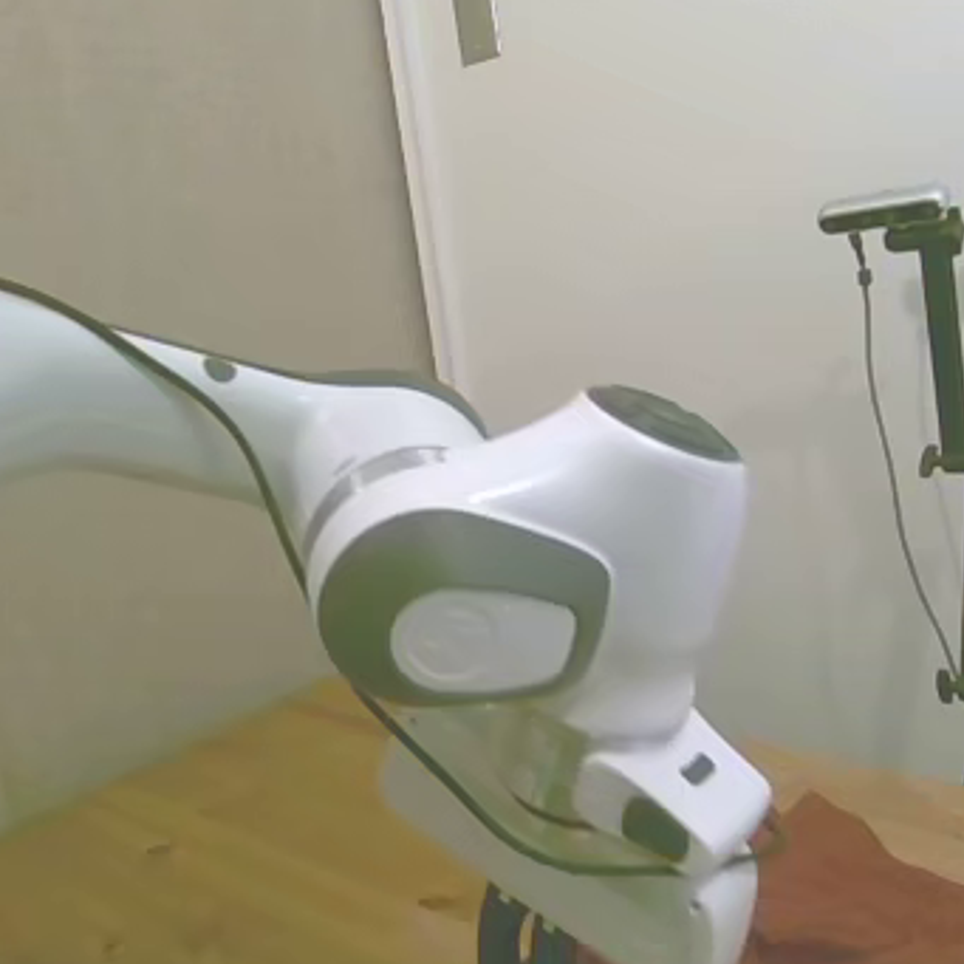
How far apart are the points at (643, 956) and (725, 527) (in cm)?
20.5
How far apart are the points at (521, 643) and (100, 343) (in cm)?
20.5
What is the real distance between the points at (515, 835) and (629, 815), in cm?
8.3
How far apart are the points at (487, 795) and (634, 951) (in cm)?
9.9
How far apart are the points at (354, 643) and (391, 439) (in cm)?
9.0
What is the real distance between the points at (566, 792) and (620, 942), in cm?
8.6
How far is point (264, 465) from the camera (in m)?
0.494
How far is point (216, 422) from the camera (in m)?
0.475
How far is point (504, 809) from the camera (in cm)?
53.5
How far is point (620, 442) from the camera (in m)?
0.423
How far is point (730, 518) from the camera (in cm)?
44.5
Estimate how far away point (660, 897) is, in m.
0.494
